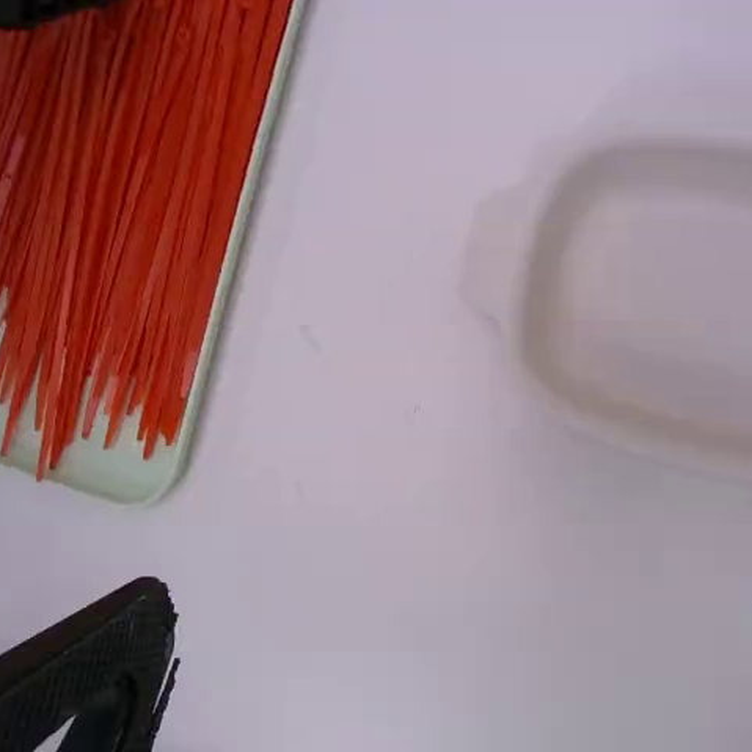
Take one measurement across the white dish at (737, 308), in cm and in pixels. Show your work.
Real size ≈ 14.5 cm
Edge pixels: (682, 463), (746, 145)
Size in pixels = √((746 − 682)² + (463 − 145)²) = 324 px
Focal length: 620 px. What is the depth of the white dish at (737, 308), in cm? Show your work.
Distance = focal length × real size ÷ size in pixels = 620 × 14.5 ÷ 324 = 27.7 cm
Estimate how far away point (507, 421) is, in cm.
31.9
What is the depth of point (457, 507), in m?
0.32
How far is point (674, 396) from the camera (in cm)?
30.2
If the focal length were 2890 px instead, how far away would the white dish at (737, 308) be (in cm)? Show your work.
Distance = focal length × real size ÷ size in pixels = 2890 × 14.5 ÷ 324 = 129.3 cm
